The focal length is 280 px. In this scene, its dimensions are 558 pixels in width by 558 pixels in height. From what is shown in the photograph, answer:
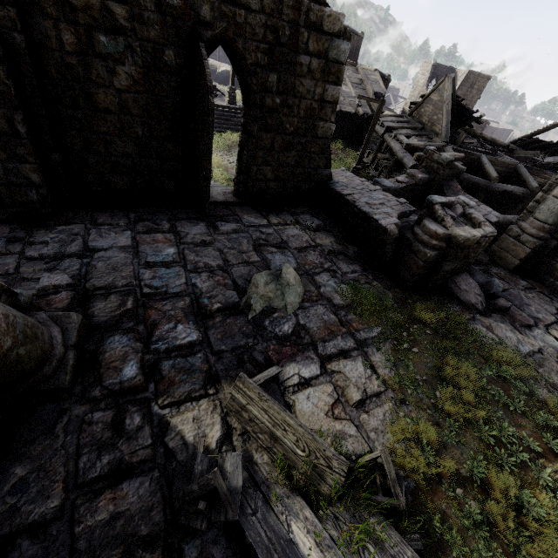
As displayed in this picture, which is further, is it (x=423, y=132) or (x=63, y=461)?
(x=423, y=132)

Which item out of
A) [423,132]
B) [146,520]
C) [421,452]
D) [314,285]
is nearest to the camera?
[146,520]

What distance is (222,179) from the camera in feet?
47.9

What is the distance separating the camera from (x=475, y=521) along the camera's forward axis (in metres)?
3.67

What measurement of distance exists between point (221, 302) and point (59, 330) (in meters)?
2.63

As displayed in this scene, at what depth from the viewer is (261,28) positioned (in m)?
6.34

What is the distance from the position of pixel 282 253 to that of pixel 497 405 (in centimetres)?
545

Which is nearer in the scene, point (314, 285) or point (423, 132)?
point (314, 285)

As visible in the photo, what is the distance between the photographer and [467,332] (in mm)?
6613

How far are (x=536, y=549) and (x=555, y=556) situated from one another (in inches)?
6.8

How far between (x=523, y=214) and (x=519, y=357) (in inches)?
231

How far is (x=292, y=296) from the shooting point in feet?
19.9

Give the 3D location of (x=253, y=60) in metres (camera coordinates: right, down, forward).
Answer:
(-0.62, -5.23, 6.68)

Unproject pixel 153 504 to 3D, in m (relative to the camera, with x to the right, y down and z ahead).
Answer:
(-1.43, 2.58, 3.19)

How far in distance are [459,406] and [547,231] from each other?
758 centimetres

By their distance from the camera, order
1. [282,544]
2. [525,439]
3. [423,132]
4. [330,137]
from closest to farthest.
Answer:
[282,544], [525,439], [330,137], [423,132]

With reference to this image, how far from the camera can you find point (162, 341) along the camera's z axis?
4.72m

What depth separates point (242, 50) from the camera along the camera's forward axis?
6.46 m

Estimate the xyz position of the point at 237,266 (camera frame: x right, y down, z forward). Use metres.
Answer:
(-0.99, -0.30, 6.65)

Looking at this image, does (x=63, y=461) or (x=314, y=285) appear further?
(x=314, y=285)

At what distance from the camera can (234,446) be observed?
3.79m

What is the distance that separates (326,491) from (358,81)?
3190cm

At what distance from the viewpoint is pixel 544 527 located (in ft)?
11.6
